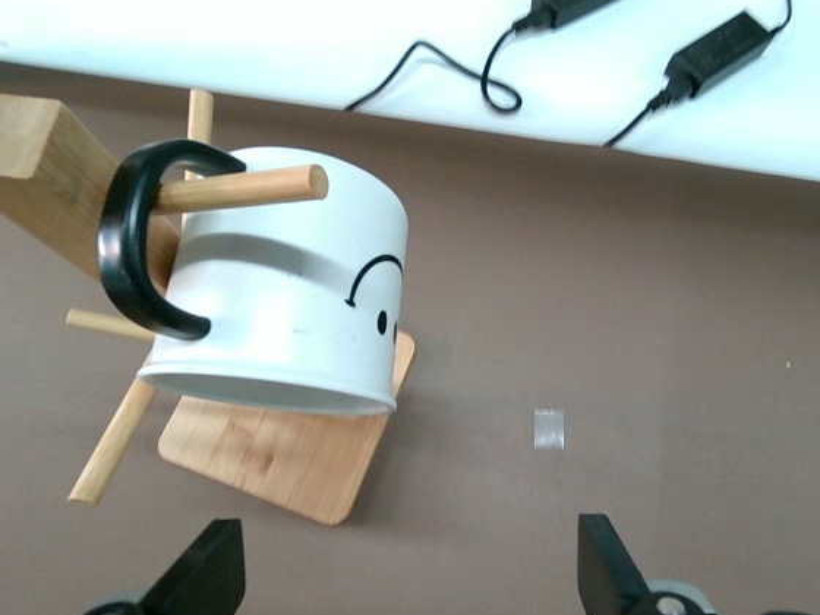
Applying a synthetic depth-of-field filter focused right near the lens, which would lose more detail, the wooden block at (303, 463) or the white cup?
Options: the wooden block | the white cup
the wooden block

Does the wooden block at (303, 463) miss out on being the less distant of it and the white cup from the lens?
Options: no | yes
yes

In pixel coordinates where y counts downward from the top row, which of the wooden block at (303, 463) or the white cup has the larger y value?
Options: the white cup | the wooden block
the wooden block

If a banner gradually covered the image from the top down, which of the wooden block at (303, 463) or the white cup would be hidden first?
Options: the wooden block | the white cup
the white cup

